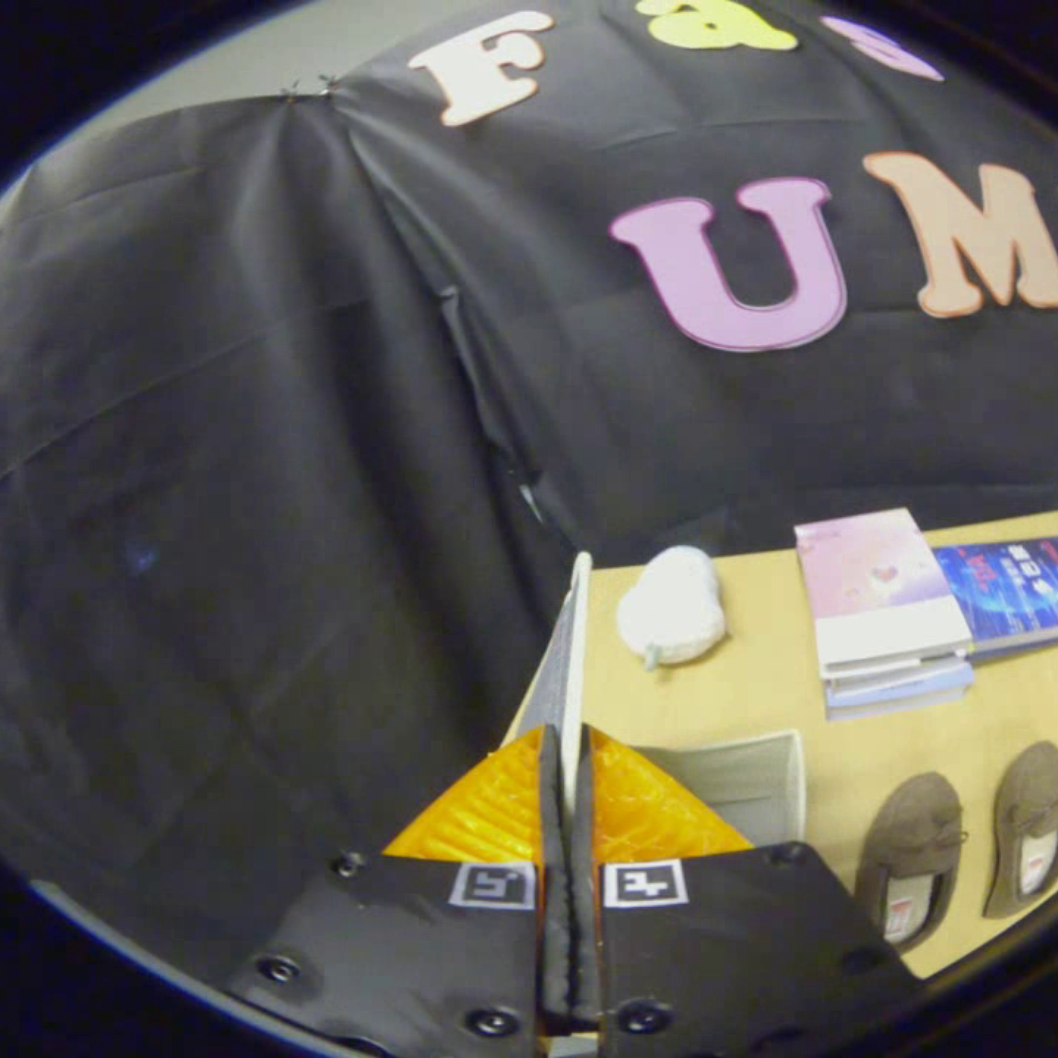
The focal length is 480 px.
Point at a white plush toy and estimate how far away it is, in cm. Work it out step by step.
Location: (672, 607)
Edge pixels: (616, 619), (721, 595)
Apparent size = sqrt((721 - 616)^2 + (619 - 595)^2) = 108 px
Real size ≈ 13.4 cm
Depth = focal length * real size / apparent size = 480 * 13.4 / 108 = 59.6 cm
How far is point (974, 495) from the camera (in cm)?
65.8
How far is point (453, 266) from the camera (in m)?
0.67
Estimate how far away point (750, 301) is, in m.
0.60
